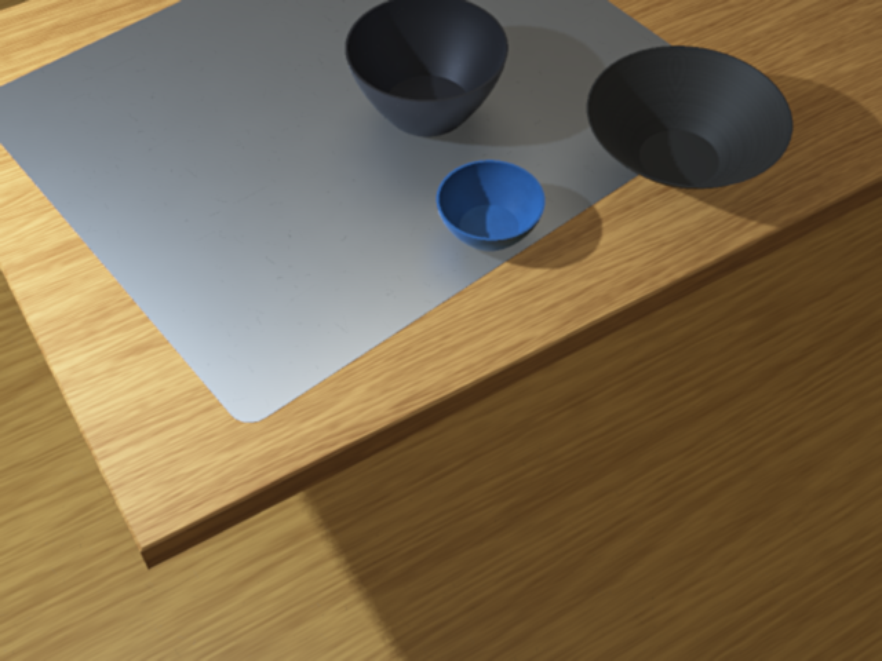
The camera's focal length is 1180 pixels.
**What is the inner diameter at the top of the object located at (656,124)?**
0.158 meters.

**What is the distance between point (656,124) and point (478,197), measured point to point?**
0.170 meters.

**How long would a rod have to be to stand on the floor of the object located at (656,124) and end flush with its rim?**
0.049 meters.

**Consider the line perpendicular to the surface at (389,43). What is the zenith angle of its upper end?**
64 degrees.

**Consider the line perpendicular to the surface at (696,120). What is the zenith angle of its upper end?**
44 degrees.

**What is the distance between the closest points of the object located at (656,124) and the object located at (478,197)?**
0.055 meters.

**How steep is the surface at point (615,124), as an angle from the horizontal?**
46 degrees.

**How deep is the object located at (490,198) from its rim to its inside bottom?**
0.032 meters.

